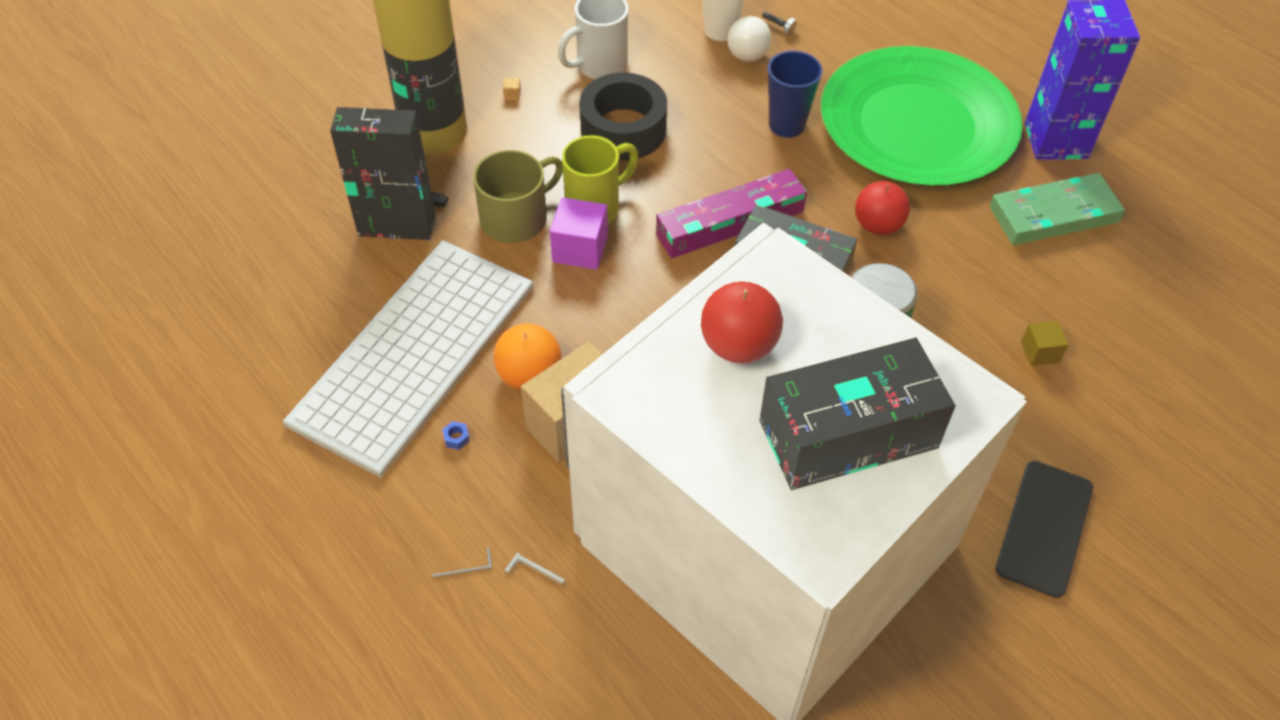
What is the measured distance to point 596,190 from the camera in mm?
1458

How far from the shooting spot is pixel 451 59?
4.889 feet

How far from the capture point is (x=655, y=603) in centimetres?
120.5

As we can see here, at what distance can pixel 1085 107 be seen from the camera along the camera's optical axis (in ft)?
4.974

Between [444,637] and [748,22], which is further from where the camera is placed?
[748,22]

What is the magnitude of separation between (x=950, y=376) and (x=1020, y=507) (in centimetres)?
29.2

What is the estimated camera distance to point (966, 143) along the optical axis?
1.599 metres

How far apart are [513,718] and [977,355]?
66.0cm

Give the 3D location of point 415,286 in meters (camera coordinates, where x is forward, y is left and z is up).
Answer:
(1.434, 0.263, 0.086)

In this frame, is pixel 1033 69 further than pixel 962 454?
Yes

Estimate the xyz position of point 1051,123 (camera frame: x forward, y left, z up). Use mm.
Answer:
(1536, -516, 296)

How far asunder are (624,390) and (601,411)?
0.029m

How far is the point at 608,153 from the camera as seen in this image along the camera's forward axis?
1.485 meters

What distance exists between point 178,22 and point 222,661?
97.6cm

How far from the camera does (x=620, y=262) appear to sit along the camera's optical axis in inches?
58.29

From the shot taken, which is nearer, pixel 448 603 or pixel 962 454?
pixel 962 454

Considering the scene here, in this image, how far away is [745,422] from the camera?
102.9cm

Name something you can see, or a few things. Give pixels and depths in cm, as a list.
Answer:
- bolt [781, 22]: 172.0 cm
- box [727, 212]: 147.9 cm
